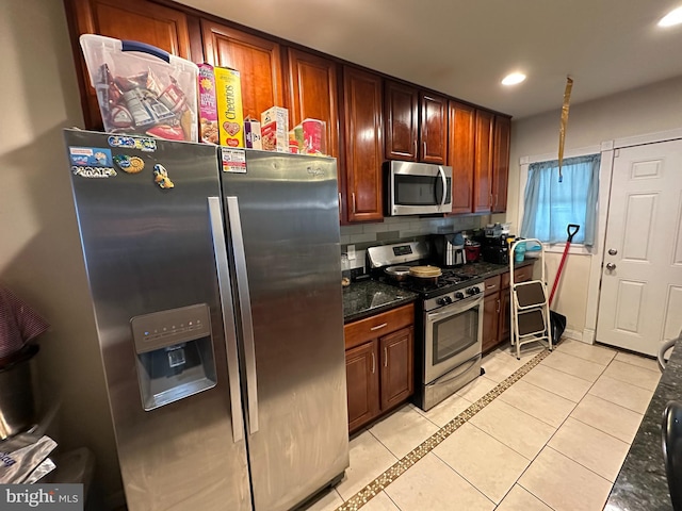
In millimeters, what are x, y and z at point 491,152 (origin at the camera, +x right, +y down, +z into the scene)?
(1642, -1120, 2992)

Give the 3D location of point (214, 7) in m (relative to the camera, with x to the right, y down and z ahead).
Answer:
(-0.60, -1.19, 1.32)

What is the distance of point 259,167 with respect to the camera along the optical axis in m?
1.12

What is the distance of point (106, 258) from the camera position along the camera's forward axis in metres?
0.89

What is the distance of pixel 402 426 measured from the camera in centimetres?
197

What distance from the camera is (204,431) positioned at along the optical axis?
43.3 inches

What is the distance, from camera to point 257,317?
1165mm

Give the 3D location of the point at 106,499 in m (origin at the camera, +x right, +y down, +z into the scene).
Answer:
(-1.24, 1.29, 1.45)

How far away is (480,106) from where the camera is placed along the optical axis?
2.79 meters

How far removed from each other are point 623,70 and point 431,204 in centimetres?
173

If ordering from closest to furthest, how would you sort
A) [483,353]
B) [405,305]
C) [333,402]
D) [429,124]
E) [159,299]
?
[159,299] → [333,402] → [405,305] → [429,124] → [483,353]

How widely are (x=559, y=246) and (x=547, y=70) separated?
1900 mm

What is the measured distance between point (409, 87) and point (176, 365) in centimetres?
242

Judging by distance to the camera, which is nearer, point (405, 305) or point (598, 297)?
point (405, 305)

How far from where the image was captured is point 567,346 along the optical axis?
2.97 meters

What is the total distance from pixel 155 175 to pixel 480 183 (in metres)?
2.93

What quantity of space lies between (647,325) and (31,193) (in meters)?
4.67

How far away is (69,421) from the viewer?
1380 millimetres

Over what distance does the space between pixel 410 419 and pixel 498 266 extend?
1.72 meters

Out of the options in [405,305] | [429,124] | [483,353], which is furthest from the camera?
[483,353]

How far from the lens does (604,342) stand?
2920 mm

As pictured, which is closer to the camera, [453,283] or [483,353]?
[453,283]
